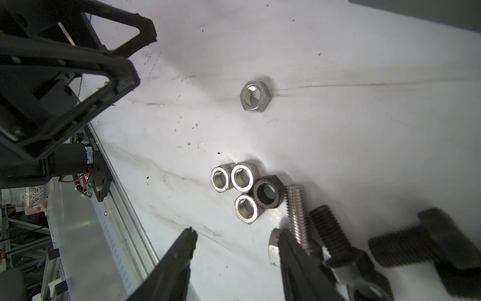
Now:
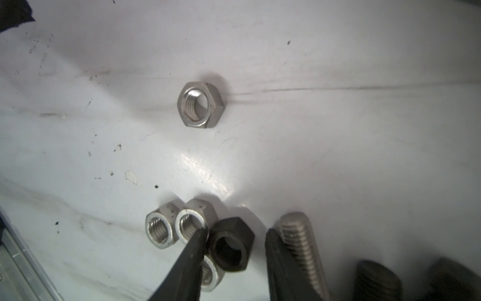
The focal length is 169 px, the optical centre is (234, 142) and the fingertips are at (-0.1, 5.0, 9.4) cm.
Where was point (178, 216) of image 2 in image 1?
[234, 170]
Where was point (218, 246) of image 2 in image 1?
[259, 191]
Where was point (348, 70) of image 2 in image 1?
[361, 72]
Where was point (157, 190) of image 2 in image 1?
[219, 155]
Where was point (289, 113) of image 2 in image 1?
[317, 102]
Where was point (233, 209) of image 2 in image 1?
[271, 170]
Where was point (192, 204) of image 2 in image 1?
[243, 163]
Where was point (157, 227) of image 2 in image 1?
[218, 177]
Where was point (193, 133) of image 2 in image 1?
[247, 116]
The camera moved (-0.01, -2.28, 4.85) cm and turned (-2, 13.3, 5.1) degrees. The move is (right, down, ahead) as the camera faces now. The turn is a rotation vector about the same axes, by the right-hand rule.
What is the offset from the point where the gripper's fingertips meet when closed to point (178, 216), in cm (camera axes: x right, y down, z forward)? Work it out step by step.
In image 1: (234, 170)
Lens distortion: small
Corrected for the turn = (234, 170) rotated by (2, -13.3, -5.1) degrees = (197, 166)
Disparity in y = 166 - 216 = -50 px
Pixels from centre = 166 - 142 = 24 px
Depth = (focal length · move down - pixels from centre · move ahead) / disparity = (169 · (-2.28) - 24 · 4.85) / (-50) = (-385.32 - 116.4) / (-50) = -501.72 / (-50) = 10.0 cm
Right of the camera ≈ -3.3 cm
Down from the camera ≈ 4.1 cm
From the fingertips = (right, down, depth) - fingertips = (-3.3, 4.1, 10.0) - (-0.1, 5.0, 9.4) = (-3.2, -0.9, 0.6) cm
Between the fingers? maybe
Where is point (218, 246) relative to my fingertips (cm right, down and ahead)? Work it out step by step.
In image 1: (259, 191)
Lens distortion: small
Corrected for the turn = (259, 191) rotated by (2, -13.3, -5.1) degrees = (223, 184)
Disparity in y = 184 - 246 = -62 px
Pixels from centre = 184 - 142 = 42 px
Depth = (focal length · move down - pixels from centre · move ahead) / disparity = (169 · (-2.28) - 42 · 4.85) / (-62) = (-385.32 - 203.7) / (-62) = -589.02 / (-62) = 9.5 cm
Right of the camera ≈ -0.9 cm
Down from the camera ≈ 5.5 cm
From the fingertips = (right, down, depth) - fingertips = (-0.9, 5.5, 9.5) - (-0.1, 5.0, 9.4) = (-0.8, 0.5, 0.1) cm
Between the fingers? yes
